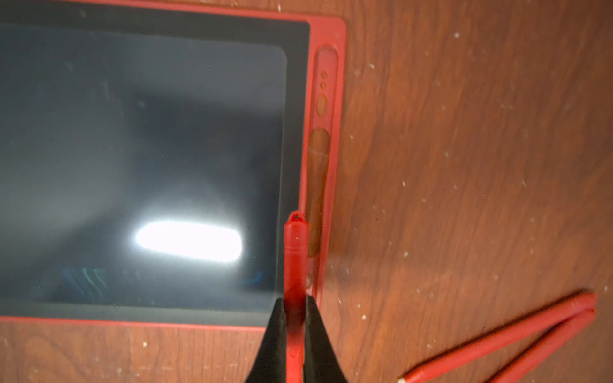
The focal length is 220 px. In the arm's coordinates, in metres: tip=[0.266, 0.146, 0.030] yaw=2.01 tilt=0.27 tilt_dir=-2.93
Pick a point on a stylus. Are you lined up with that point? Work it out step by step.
Stylus: pixel (295, 259)
Spot straight below the gripper: (297, 284)
Gap right in the picture ~ -0.003 m
Gap up in the picture ~ 0.030 m
Picture right, in the arm's axes = (cos(yaw), sin(yaw)) = (cos(2.01), sin(2.01)) = (-0.425, 0.905)
Picture up, in the arm's axes = (-sin(yaw), cos(yaw)) = (-0.905, -0.425)
Move = gap right * picture right + gap up * picture up = -0.003 * (-0.425, 0.905) + 0.030 * (-0.905, -0.425) = (-0.026, -0.015) m
New position = tip + move = (0.266, 0.146) + (-0.026, -0.015) = (0.240, 0.131) m
Length of the move = sqrt((-0.026)**2 + (-0.015)**2) = 0.030 m
Lined up (within 0.02 m)? 0.030 >= 0.02, so no
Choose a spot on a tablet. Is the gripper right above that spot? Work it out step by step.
Tablet: pixel (331, 29)
Spot straight below the gripper: (297, 284)
Gap right in the picture ~ 0.014 m
Gap up in the picture ~ 0.112 m
Picture right, in the arm's axes = (cos(yaw), sin(yaw)) = (cos(2.01), sin(2.01)) = (-0.425, 0.905)
Picture up, in the arm's axes = (-sin(yaw), cos(yaw)) = (-0.905, -0.425)
Move = gap right * picture right + gap up * picture up = 0.014 * (-0.425, 0.905) + 0.112 * (-0.905, -0.425) = (-0.107, -0.035) m
New position = tip + move = (0.266, 0.146) + (-0.107, -0.035) = (0.159, 0.111) m
Length of the move = sqrt((-0.107)**2 + (-0.035)**2) = 0.113 m
Lined up (within 0.02 m)? 0.113 >= 0.02, so no
